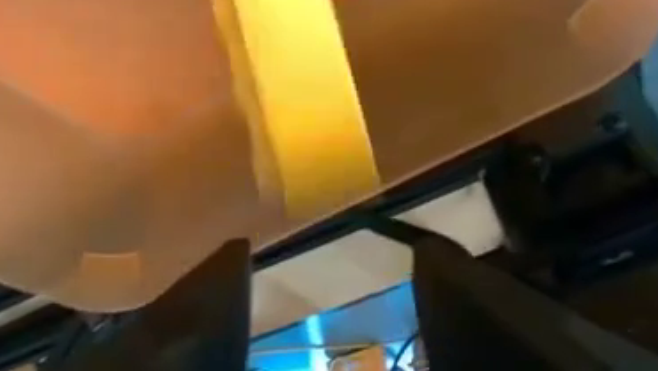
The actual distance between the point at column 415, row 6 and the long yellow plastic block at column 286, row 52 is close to 9.9 cm.
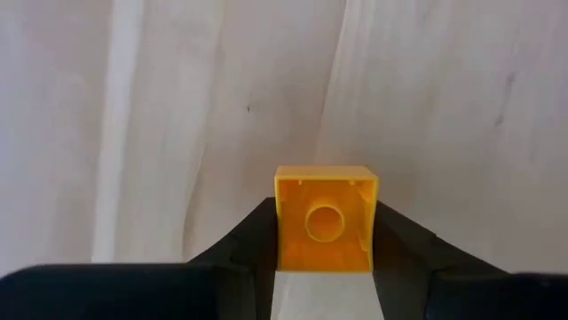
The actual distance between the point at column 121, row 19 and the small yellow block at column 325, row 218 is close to 11.6 cm.
